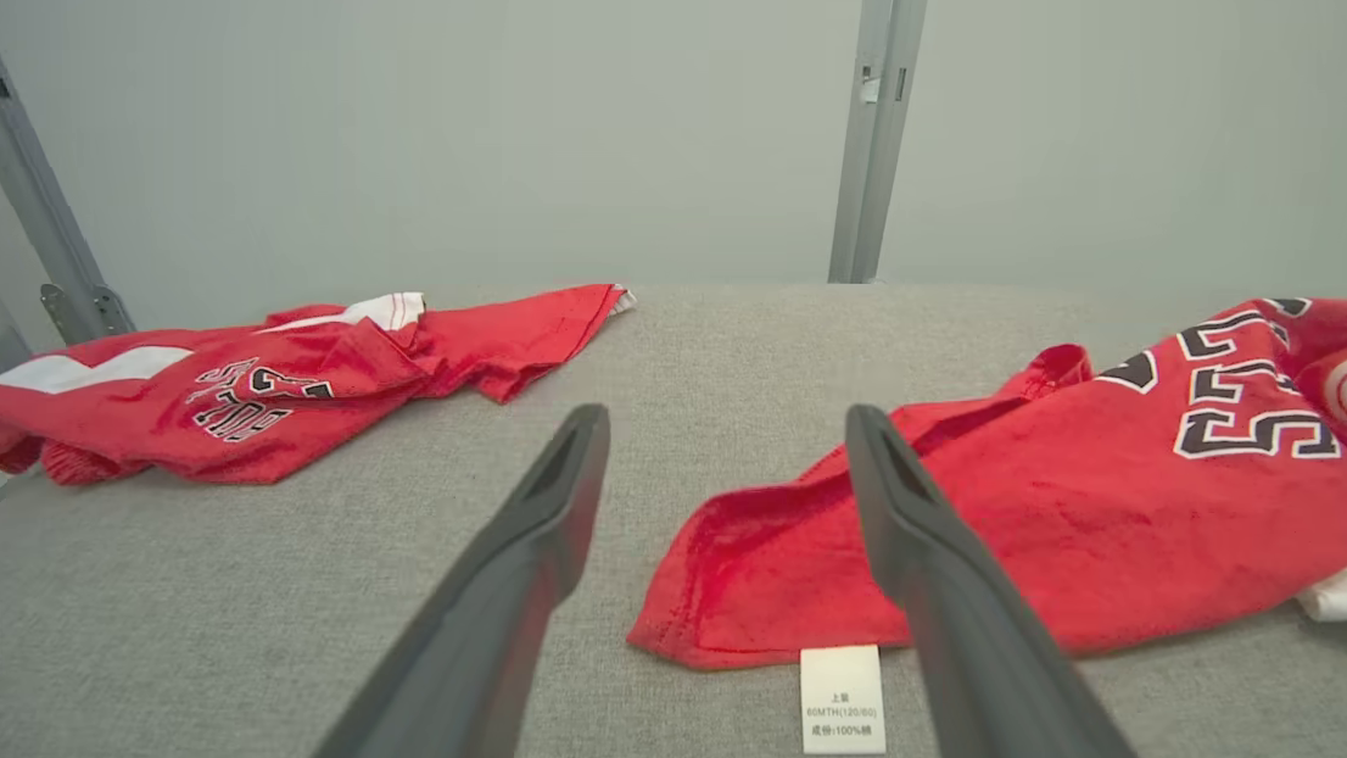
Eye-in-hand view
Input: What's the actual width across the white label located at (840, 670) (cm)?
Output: 2.6 cm.
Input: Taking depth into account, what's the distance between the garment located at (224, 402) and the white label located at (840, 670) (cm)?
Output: 29.4 cm.
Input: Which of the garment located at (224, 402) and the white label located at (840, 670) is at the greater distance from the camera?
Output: The garment.
